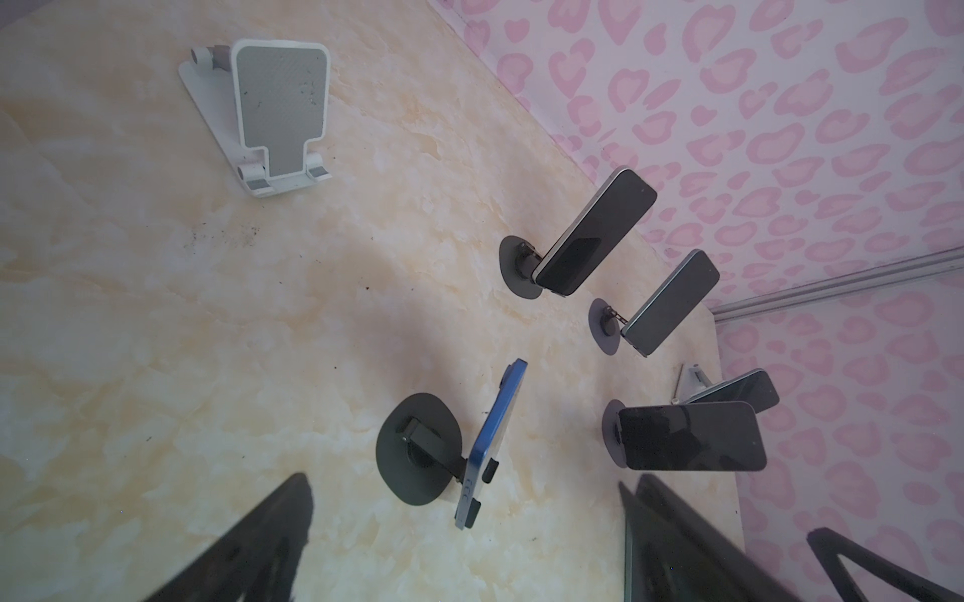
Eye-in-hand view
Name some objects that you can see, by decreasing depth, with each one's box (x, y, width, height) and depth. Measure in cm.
white phone stand: [671, 363, 42, 42]; 66.6 cm
black smartphone: [681, 369, 99, 44]; 56.9 cm
black phone stand: [588, 298, 39, 58]; 54.0 cm
black phone stand: [601, 399, 26, 69]; 47.8 cm
black smartphone: [621, 249, 99, 108]; 46.0 cm
black phone stand: [499, 235, 44, 64]; 44.9 cm
black smartphone: [617, 401, 150, 71]; 39.2 cm
black smartphone: [532, 167, 125, 129]; 35.0 cm
black phone stand: [376, 393, 123, 135]; 28.3 cm
white phone stand: [178, 40, 154, 157]; 22.6 cm

